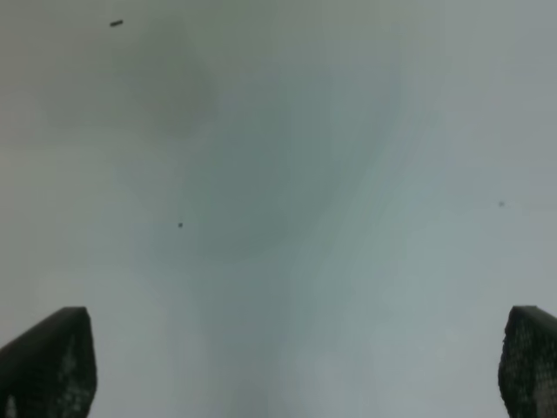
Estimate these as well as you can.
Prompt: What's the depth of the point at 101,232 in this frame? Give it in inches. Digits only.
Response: 12.7

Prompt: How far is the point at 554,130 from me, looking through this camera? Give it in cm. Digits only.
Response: 31.8

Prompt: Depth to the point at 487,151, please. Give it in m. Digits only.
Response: 0.319

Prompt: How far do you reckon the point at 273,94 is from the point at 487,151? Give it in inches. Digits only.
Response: 5.3

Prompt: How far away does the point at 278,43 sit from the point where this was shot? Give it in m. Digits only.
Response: 0.305

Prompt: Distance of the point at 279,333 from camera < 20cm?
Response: no

